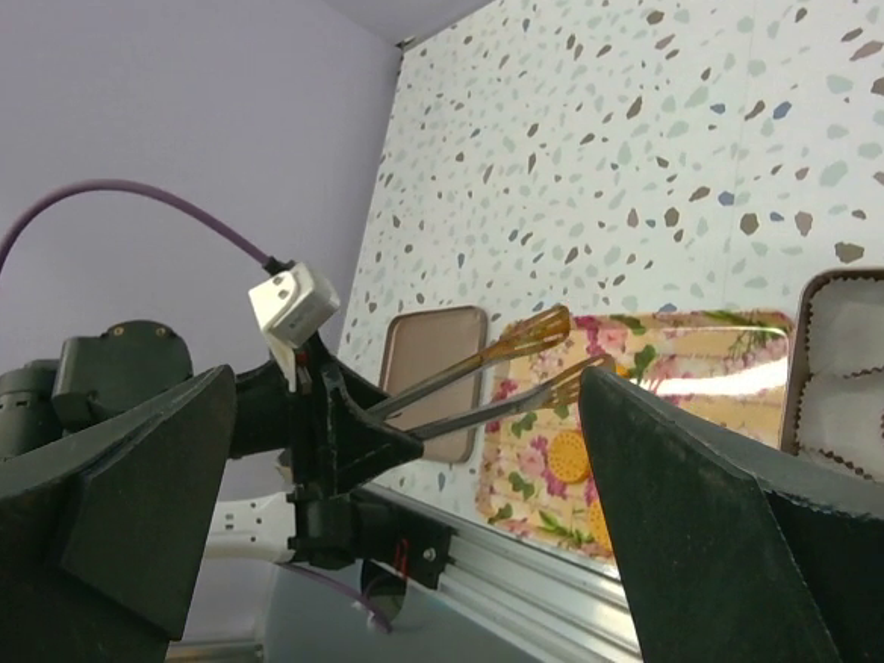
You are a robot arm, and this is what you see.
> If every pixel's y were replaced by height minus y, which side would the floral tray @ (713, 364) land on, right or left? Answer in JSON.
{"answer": "right"}
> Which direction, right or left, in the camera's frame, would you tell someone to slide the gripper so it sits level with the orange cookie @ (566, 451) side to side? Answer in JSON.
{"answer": "right"}
